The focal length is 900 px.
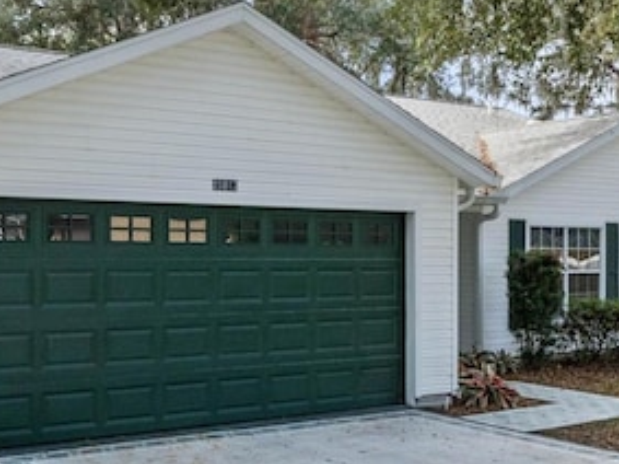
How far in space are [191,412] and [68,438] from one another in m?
1.23

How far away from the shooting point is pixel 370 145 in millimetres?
9549

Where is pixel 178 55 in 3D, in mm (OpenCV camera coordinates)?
(-1219, -1629, 8233)

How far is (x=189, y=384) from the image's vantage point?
844 cm

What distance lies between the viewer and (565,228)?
14.3 metres

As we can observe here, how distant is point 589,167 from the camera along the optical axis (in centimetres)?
1444

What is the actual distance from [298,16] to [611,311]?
518 inches

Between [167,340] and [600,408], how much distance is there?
5080mm

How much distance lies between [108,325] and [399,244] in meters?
3.51

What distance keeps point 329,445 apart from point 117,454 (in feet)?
6.14

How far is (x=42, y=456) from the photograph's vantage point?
7283 mm

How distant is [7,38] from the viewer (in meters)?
22.4

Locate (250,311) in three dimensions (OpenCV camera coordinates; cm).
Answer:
(-59, 78, 880)

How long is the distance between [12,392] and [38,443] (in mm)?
511

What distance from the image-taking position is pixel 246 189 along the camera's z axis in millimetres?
8692

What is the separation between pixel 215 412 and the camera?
8.61 meters

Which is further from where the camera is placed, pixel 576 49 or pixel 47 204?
pixel 576 49

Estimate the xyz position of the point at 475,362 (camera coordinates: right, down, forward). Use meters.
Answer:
(2.09, 1.65, 11.73)

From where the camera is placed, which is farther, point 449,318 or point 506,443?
point 449,318

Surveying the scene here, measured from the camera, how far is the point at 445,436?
861 centimetres

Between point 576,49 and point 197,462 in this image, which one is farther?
point 576,49
